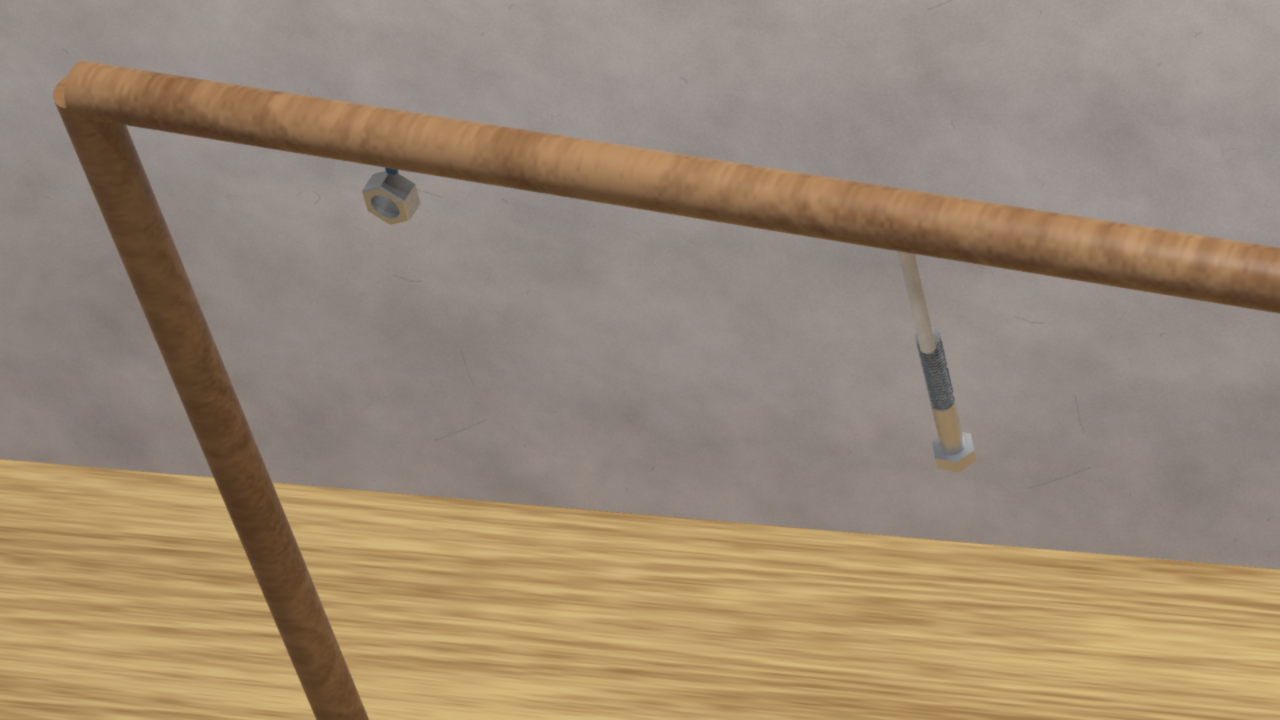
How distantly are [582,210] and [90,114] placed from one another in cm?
62.3

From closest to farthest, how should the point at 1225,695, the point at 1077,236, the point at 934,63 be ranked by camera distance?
the point at 1077,236 → the point at 1225,695 → the point at 934,63

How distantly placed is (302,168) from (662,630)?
1.020 ft

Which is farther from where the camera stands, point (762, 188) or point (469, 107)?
point (469, 107)

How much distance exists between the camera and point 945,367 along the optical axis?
0.779 m

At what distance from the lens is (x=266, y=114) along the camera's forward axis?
2.622ft

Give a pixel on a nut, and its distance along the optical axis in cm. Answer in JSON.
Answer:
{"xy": [391, 197], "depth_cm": 79.9}

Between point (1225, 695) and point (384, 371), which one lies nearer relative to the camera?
point (1225, 695)

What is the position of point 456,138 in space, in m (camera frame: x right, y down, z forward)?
(-0.035, -0.043, 0.782)

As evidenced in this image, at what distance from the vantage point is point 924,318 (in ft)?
2.511

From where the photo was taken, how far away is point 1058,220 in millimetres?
732

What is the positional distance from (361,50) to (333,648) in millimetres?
492

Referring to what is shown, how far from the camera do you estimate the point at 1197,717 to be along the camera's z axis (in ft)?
3.797

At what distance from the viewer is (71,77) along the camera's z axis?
0.819m

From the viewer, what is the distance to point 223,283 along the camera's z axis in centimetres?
152.4

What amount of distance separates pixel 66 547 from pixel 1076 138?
0.355 m

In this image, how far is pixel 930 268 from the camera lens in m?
1.406

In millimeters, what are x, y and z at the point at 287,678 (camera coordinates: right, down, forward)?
(-107, 97, 1240)
